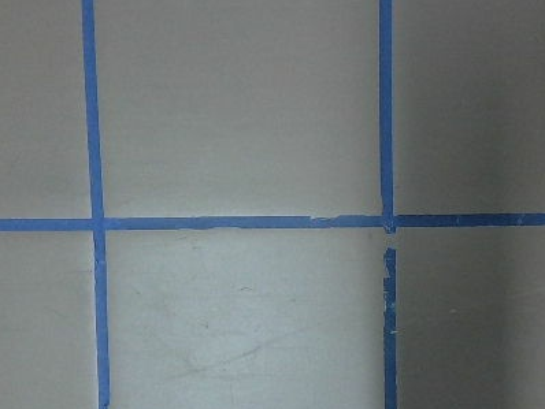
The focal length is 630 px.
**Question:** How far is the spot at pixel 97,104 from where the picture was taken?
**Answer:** Approx. 53.0 cm

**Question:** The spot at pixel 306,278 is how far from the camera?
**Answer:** Approx. 52.1 cm

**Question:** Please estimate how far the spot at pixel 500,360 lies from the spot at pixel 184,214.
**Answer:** Approx. 28.5 cm

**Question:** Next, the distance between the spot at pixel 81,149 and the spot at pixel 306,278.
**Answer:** Approx. 21.4 cm

